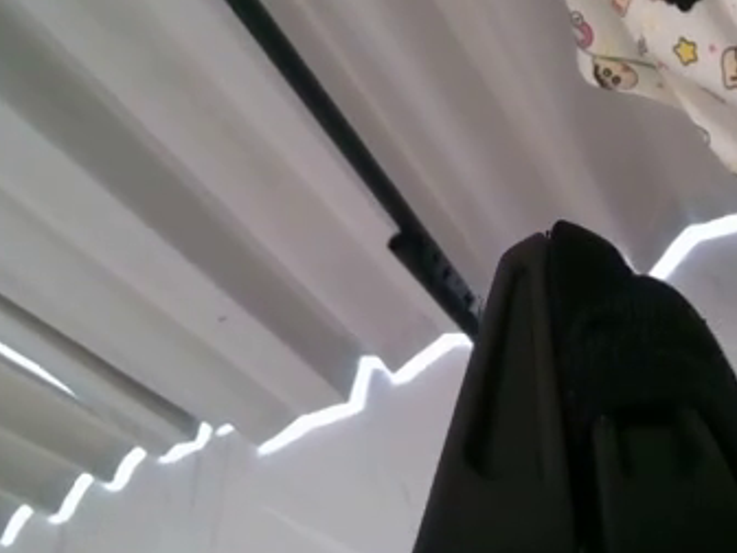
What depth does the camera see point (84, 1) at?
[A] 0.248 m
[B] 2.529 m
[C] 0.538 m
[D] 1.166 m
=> [D] 1.166 m
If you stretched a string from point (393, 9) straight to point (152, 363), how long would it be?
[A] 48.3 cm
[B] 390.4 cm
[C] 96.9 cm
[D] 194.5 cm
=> [C] 96.9 cm
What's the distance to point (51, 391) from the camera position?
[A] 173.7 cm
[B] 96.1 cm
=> [A] 173.7 cm
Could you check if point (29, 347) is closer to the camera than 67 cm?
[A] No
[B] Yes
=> [A] No
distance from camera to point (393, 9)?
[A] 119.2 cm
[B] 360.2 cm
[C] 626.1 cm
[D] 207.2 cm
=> [A] 119.2 cm
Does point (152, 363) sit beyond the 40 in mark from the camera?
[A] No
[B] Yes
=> [B] Yes
